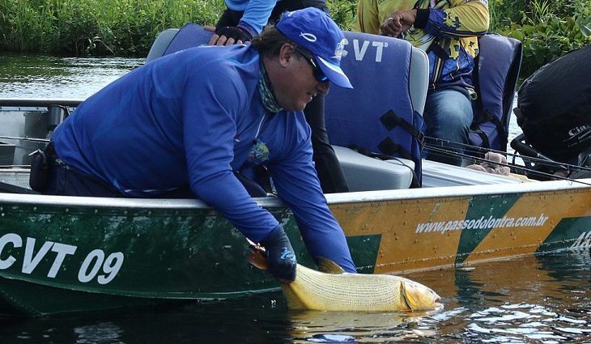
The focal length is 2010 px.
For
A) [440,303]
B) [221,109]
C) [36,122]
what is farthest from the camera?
[36,122]

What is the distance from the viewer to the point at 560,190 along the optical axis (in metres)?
10.9

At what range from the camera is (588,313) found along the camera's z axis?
9.40 metres

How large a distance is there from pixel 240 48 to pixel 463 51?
16.3ft

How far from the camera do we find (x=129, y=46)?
99.7ft

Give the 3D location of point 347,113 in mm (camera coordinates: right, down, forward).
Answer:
(282, -314, 10860)

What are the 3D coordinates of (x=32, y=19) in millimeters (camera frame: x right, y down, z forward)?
(-3902, -2273, 29910)

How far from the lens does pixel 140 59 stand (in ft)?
96.4

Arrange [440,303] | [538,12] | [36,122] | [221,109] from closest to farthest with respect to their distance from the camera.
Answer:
[221,109] → [440,303] → [36,122] → [538,12]

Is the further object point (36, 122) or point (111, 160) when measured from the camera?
point (36, 122)

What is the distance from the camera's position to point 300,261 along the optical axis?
30.1 ft

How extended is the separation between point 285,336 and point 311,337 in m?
0.17

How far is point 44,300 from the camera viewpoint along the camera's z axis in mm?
7987

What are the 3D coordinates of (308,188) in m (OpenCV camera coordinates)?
(0.05, 0.07, 8.24)

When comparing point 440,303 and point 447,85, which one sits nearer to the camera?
point 440,303

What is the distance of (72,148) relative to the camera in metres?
8.02

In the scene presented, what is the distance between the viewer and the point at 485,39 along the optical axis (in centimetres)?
1324

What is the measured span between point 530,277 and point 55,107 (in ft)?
9.46

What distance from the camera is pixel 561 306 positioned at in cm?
964

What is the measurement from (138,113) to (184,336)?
96cm

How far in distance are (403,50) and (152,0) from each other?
851 inches

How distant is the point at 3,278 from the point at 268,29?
1.37 meters

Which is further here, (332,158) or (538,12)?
(538,12)
